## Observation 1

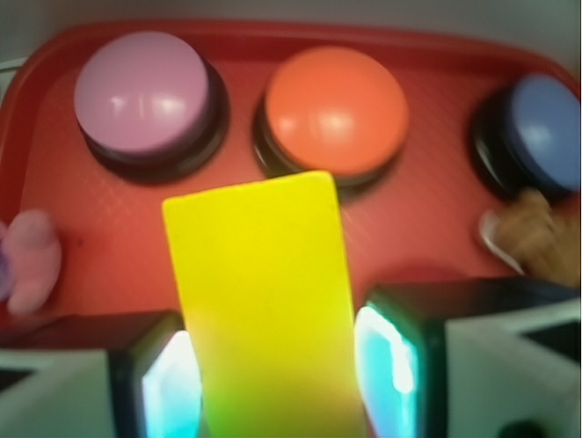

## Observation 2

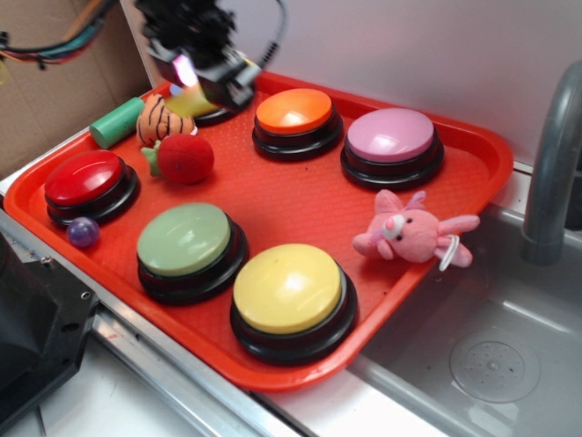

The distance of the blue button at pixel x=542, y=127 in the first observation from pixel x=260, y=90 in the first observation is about 160 mm.
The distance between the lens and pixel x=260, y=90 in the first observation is 183 mm.
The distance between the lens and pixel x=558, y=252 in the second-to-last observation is 133 mm.
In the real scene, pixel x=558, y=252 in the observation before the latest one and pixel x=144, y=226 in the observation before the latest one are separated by 217 mm, point to point.
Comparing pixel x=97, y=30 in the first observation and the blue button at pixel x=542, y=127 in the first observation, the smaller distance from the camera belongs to the blue button at pixel x=542, y=127 in the first observation.
